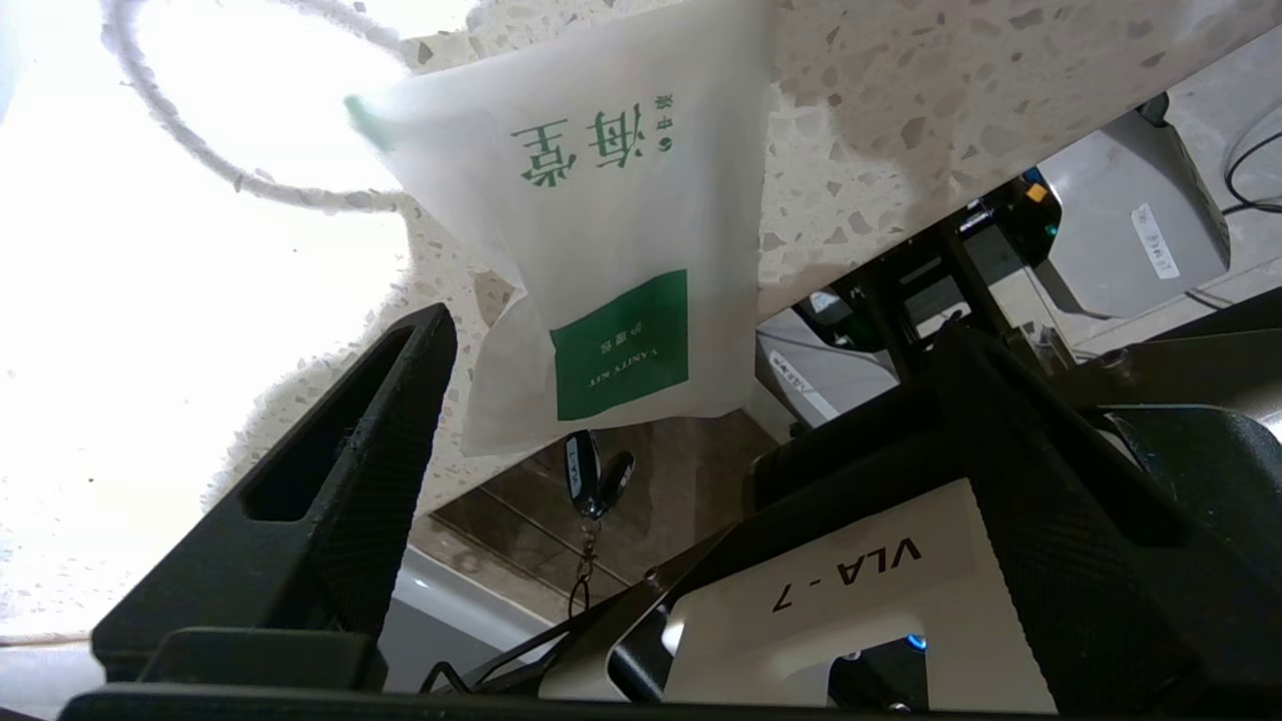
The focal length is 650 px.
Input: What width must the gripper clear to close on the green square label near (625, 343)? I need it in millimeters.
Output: Looks like 28 millimeters.
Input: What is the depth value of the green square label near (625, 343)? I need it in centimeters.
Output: Maybe 12.7 centimeters.
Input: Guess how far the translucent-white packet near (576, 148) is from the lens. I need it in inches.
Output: Around 3.9 inches.
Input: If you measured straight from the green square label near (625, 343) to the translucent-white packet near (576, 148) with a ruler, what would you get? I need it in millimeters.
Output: My estimate is 40 millimeters.
